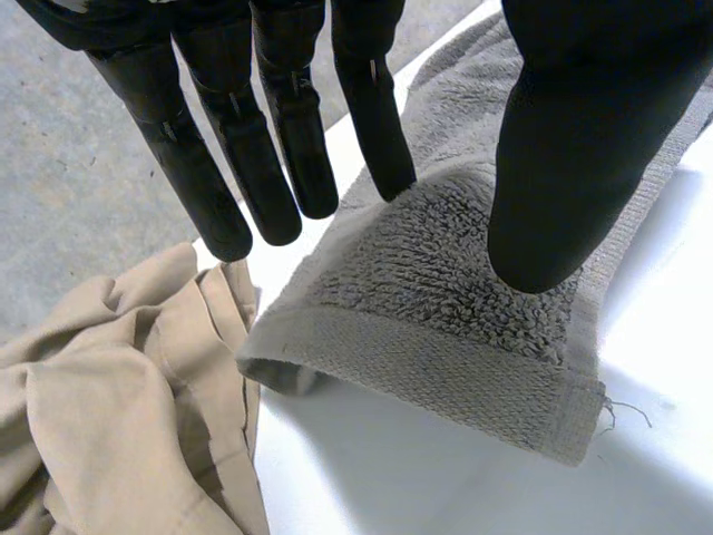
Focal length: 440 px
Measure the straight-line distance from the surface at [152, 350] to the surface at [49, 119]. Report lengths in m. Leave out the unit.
0.410
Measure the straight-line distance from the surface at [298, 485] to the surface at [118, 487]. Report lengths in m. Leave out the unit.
0.064
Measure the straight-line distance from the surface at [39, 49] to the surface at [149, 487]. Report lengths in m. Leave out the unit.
0.540
